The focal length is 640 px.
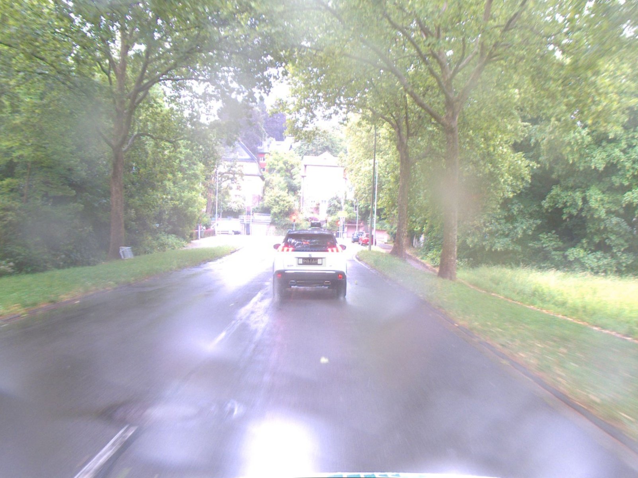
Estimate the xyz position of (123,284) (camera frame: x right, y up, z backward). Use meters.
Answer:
(-5.19, -1.15, -17.39)

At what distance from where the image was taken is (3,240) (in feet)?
107

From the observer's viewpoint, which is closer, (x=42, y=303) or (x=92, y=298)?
(x=42, y=303)

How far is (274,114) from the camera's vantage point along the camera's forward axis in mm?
39798

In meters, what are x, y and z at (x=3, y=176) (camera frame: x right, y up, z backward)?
(-19.11, 3.60, -39.81)

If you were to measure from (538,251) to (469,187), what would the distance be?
12493mm

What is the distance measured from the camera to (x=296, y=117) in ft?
128

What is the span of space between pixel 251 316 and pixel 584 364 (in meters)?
6.24

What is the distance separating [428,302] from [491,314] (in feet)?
10.6

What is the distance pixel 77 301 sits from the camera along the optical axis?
13739 millimetres

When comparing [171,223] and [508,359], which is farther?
[171,223]

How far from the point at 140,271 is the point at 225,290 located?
6696 millimetres

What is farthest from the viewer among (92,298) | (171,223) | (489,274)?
(171,223)

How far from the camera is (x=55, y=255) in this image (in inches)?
1351

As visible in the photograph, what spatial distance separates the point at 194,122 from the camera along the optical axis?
36.3 meters

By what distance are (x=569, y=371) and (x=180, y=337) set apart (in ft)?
17.3

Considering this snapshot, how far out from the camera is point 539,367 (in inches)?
280

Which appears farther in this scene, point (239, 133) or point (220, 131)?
point (220, 131)

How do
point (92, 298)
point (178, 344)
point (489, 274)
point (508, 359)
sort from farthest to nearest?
1. point (489, 274)
2. point (92, 298)
3. point (178, 344)
4. point (508, 359)

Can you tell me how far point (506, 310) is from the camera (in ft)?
38.0

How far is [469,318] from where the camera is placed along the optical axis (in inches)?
434

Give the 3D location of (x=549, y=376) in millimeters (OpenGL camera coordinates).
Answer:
(2456, -1400, -6779)

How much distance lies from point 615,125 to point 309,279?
11.7 meters
